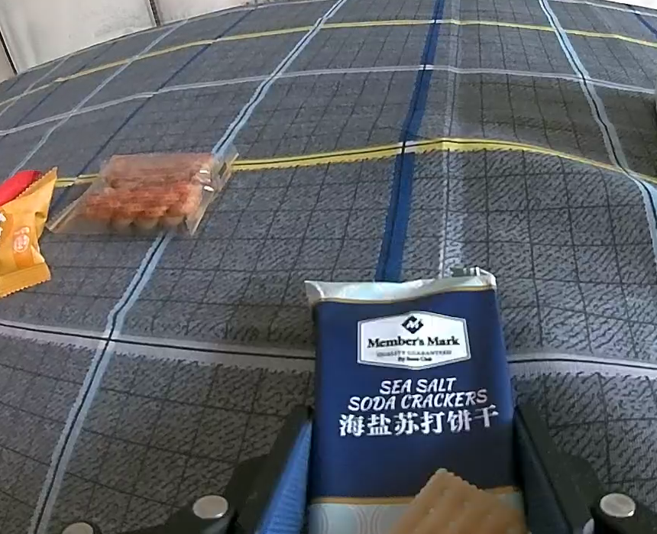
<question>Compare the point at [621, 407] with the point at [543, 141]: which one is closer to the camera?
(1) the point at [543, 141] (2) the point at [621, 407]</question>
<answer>2</answer>
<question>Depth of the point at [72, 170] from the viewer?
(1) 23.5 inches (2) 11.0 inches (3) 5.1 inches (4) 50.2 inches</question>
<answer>2</answer>
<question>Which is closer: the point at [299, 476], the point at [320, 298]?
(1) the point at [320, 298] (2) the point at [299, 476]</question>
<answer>2</answer>
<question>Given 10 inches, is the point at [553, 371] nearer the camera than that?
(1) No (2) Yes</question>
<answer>2</answer>
